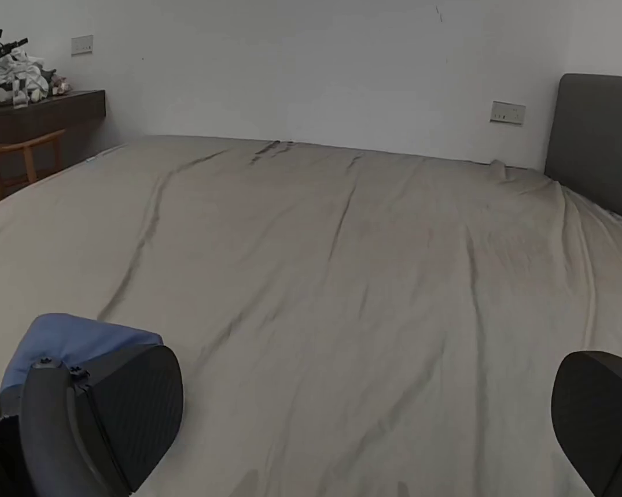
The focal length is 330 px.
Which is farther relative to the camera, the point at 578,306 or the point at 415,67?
the point at 415,67

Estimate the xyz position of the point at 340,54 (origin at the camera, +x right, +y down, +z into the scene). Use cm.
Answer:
(10.1, -80.2, 119.6)

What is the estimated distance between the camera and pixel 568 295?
0.495 m

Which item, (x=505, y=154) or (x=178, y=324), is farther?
(x=505, y=154)

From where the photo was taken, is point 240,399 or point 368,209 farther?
point 368,209

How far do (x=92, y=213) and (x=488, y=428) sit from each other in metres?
0.906

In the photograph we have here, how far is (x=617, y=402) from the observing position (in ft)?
0.149

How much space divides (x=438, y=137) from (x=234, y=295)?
3.918 feet

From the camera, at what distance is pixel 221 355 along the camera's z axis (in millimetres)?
418

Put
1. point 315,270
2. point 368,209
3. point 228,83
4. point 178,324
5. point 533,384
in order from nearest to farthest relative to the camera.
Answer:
point 533,384 < point 178,324 < point 315,270 < point 368,209 < point 228,83

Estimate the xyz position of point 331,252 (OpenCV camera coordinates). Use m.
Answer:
(0.039, 0.008, 0.651)

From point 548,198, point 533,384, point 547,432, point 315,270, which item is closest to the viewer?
point 547,432

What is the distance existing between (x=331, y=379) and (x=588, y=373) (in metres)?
0.356

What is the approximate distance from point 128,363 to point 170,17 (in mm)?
1646

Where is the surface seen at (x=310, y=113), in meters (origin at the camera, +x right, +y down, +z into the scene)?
(-0.014, -0.580, 1.342)

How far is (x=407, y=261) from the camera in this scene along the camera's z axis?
0.622m

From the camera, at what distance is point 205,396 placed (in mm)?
361

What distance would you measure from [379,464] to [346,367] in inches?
5.39

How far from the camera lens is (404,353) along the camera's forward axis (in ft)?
1.383

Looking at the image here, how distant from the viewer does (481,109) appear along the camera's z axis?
1.228m

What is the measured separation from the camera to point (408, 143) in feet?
4.447

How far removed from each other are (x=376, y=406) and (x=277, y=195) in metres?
0.650

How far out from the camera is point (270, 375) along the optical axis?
1.290 ft
